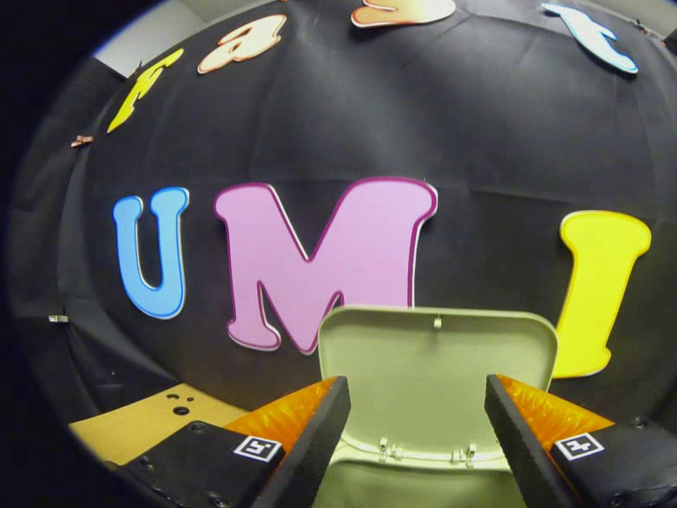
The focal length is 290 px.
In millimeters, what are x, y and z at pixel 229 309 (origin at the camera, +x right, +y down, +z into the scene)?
(-218, 116, 509)

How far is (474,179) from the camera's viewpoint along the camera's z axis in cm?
33.1

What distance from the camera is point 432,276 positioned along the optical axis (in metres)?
0.367

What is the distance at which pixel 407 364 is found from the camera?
0.205 meters

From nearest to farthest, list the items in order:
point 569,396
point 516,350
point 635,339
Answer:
point 516,350
point 635,339
point 569,396

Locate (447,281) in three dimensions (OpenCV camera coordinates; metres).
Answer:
(0.147, 0.043, 0.360)

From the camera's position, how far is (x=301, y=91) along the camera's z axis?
0.415 m

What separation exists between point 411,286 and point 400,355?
0.607ft

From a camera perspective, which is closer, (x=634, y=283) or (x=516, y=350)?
(x=516, y=350)

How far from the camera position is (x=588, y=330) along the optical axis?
0.282m

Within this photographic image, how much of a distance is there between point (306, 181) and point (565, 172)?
0.383 meters

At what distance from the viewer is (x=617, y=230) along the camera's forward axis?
0.813 feet

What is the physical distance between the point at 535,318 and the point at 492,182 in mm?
239

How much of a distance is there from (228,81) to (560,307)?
0.788m

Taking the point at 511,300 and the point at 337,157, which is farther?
the point at 337,157

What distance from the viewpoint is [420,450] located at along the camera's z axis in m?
0.202

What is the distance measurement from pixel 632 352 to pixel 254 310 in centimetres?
68.6

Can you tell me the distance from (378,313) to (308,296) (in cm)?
24.1

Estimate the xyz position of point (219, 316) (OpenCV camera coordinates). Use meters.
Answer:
(-0.251, 0.137, 0.524)

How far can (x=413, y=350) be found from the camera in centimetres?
20.2

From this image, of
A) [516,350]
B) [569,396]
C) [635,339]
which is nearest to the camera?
[516,350]

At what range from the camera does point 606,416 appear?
264mm

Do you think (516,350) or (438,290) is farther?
(438,290)
